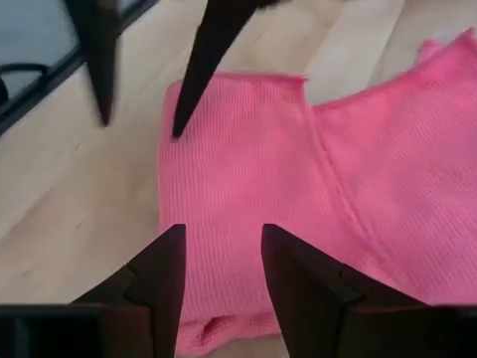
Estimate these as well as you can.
> I need to line up with the pink towel @ <378, 170>. How far sideways (cm)? Leave out the unit. Count right as positive.
9.2
> The pink towel @ <378, 170> — how far ahead of the fingertips along the approach axis (cm)? Leave out the unit.
7.8
